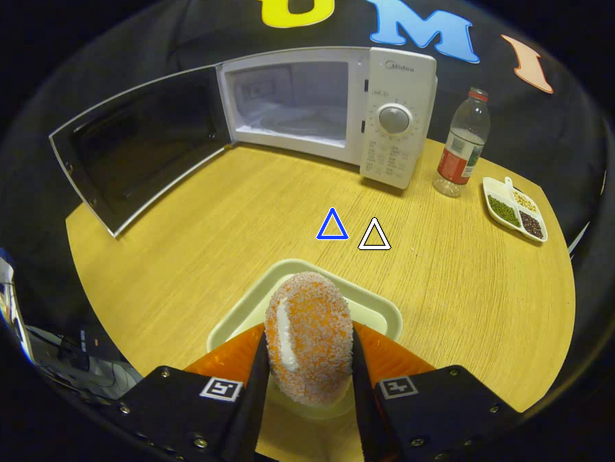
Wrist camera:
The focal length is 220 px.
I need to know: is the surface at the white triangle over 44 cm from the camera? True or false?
false
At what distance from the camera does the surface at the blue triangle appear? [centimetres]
27.7 cm
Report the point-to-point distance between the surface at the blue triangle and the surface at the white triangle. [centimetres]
5.6 cm
